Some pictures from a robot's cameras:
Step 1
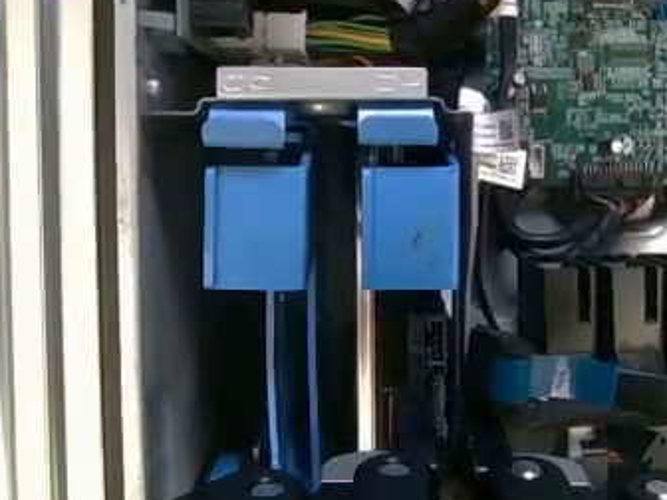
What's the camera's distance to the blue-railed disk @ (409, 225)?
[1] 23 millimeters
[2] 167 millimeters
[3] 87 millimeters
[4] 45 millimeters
2
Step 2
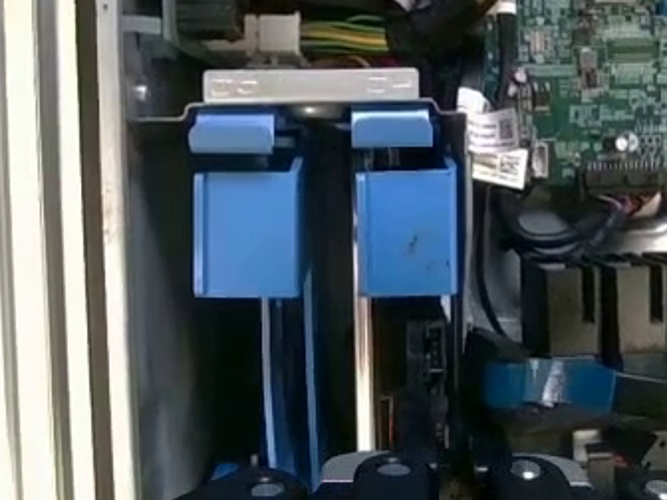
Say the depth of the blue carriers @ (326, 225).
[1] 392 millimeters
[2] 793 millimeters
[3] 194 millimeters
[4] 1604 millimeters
3
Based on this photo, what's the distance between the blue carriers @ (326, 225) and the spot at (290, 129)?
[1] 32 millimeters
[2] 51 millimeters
1
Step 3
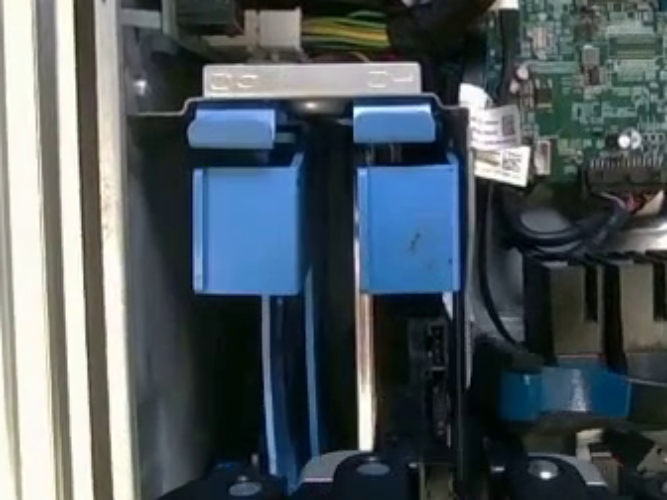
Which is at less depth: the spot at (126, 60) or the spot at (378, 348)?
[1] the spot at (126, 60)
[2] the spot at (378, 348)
1
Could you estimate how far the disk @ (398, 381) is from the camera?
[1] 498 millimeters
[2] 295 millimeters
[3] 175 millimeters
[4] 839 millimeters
3
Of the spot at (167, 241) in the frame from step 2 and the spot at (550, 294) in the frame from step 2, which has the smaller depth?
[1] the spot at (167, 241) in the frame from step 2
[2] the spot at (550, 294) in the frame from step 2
1
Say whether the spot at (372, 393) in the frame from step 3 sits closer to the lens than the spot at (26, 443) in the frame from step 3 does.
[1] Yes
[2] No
1
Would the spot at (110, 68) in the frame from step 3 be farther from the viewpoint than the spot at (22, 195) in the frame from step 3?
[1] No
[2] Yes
1
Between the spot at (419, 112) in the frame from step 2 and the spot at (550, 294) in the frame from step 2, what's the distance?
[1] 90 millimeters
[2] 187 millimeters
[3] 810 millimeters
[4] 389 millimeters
1
